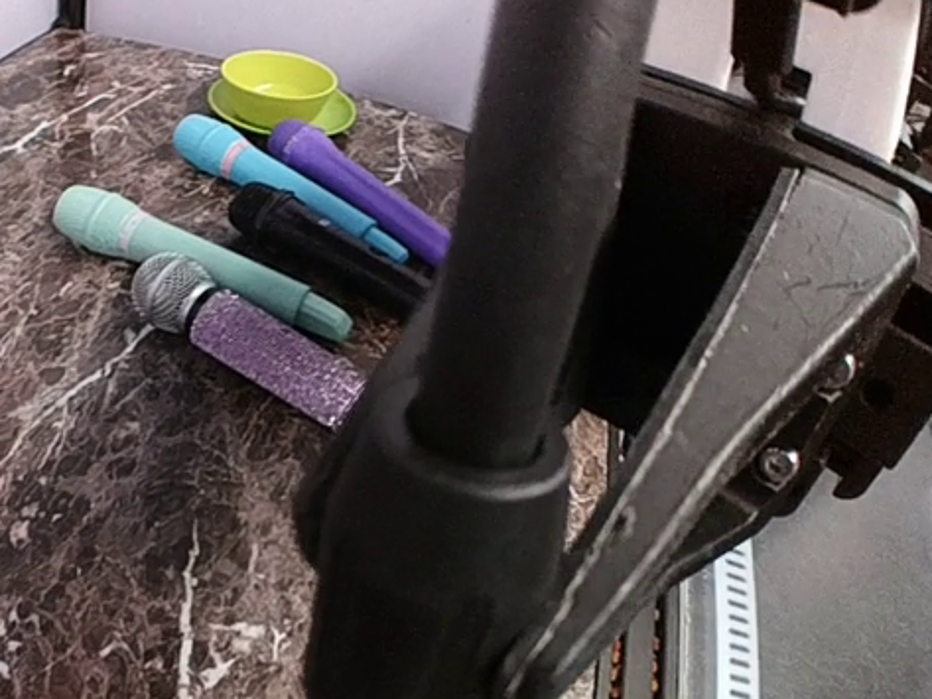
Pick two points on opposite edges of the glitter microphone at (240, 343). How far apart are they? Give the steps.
Real size ≈ 3.9 cm
Endpoints: (226, 366), (261, 311)
Size in the image = sqrt((261 - 226)^2 + (366 - 311)^2) = 65 px
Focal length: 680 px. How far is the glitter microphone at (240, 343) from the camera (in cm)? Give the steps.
Distance = focal length * real size / size in the image = 680 * 3.9 / 65 = 40.8 cm
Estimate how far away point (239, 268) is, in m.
0.438
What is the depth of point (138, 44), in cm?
68.8
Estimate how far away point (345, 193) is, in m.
0.535
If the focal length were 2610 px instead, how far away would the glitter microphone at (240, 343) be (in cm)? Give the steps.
Distance = focal length * real size / size in the image = 2610 * 3.9 / 65 = 156.6 cm
